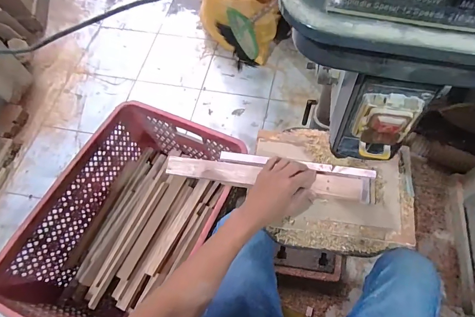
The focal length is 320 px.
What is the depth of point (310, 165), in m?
0.620
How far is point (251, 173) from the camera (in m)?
0.601
